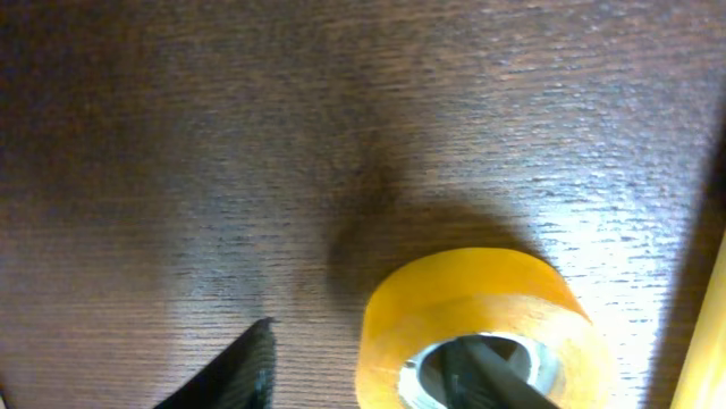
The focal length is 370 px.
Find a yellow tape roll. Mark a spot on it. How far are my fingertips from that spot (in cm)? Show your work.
Where the fingertips would meet: pixel (358, 338), depth ≈ 9.5 cm
Yellow tape roll: pixel (467, 291), depth ≈ 7.5 cm
Ahead = object depth − fingertip depth = 7.5 − 9.5 = -2.0 cm
Right of the fingertips ≈ 2.2 cm
Down from the fingertips ≈ -1.7 cm
Straight-line distance = √(ahead² + right² + down²) = √((-2.0)² + 2.2² + (-1.7)²) = 3.4 cm
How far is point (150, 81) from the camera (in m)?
0.082
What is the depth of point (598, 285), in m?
0.090
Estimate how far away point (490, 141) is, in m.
0.079
